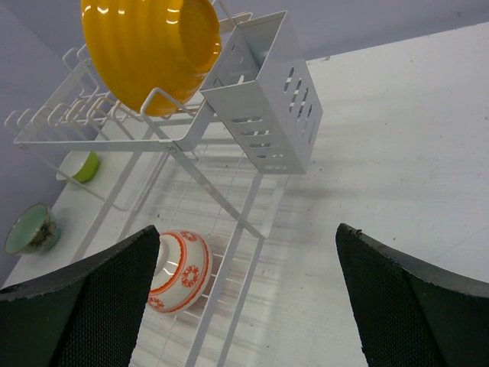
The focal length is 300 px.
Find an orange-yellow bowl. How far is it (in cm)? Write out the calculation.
Location: (149, 50)
Edges: (90, 56), (218, 56)
Size in the image = 218 − 90 = 128 px
Real size ≈ 9.1 cm
Depth = focal length × real size ÷ size in the image = 300 × 9.1 ÷ 128 = 21.3 cm
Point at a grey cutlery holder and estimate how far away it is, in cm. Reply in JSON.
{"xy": [263, 95], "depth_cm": 20.5}
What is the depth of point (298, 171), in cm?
27.6
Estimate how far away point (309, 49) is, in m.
0.627
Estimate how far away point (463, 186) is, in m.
0.350
